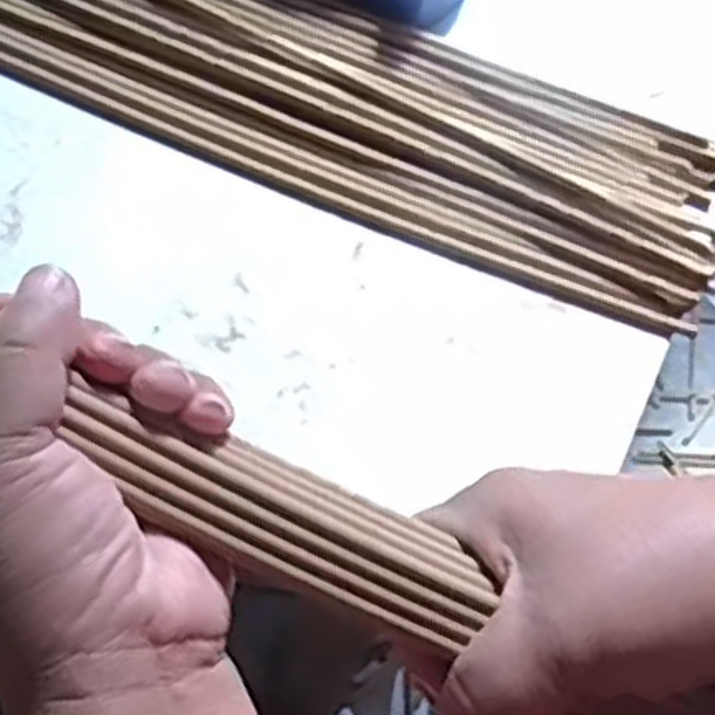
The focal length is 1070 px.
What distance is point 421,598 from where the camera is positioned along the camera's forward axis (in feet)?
0.891

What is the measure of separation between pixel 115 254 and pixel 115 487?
0.170m

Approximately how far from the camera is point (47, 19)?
0.461 metres

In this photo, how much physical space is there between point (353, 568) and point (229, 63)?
0.259m

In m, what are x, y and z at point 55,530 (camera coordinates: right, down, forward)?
(-0.068, 0.039, 0.238)

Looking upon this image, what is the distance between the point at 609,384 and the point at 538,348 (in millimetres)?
29

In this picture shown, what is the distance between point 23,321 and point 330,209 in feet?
0.656

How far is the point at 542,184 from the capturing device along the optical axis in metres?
0.430

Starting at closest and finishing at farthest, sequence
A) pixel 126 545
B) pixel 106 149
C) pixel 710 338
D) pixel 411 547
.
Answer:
pixel 126 545
pixel 411 547
pixel 106 149
pixel 710 338

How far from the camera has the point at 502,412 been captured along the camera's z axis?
39.5cm

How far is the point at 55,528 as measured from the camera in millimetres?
238

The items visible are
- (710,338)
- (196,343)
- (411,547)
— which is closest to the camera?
(411,547)

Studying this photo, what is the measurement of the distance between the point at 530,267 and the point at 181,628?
0.726 ft

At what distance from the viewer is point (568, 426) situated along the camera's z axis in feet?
1.292

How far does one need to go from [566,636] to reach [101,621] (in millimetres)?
107

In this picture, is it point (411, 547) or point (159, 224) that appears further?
point (159, 224)

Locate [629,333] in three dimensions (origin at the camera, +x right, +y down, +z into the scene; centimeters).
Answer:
(10.1, -0.9, 40.7)

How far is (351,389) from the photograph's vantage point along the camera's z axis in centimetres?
39.2

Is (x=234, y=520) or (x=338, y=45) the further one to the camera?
(x=338, y=45)

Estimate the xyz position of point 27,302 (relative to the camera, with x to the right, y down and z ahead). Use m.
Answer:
(-0.079, -0.013, 0.251)

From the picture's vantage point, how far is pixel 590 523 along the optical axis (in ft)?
0.871

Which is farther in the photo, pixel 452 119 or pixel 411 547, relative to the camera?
pixel 452 119

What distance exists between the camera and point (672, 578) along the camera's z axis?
0.835 feet
